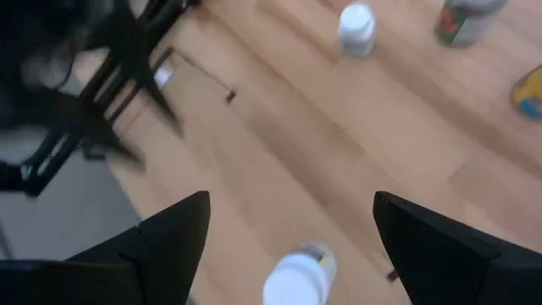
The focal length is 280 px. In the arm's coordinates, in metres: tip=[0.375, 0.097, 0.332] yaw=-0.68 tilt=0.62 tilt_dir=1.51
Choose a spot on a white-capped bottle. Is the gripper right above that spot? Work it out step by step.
White-capped bottle: at (358, 20)
Going straight down, the gripper lands at: (360, 193)
Offset right in the picture ≈ 0.014 m
Offset up in the picture ≈ 0.231 m
Picture right, in the arm's axes = (cos(yaw), sin(yaw)) = (cos(-0.68), sin(-0.68)) = (0.778, -0.629)
Picture up, in the arm's axes = (-sin(yaw), cos(yaw)) = (0.629, 0.778)
Move = offset right × picture right + offset up × picture up = 0.014 × (0.778, -0.629) + 0.231 × (0.629, 0.778) = (0.156, 0.171) m
Target = tip + move = (0.375, 0.097) + (0.156, 0.171) = (0.531, 0.268) m
Length of the move = √(0.156² + 0.171²) = 0.231 m
Lined up (within 0.02 m)? 0.231 ≥ 0.02, so no
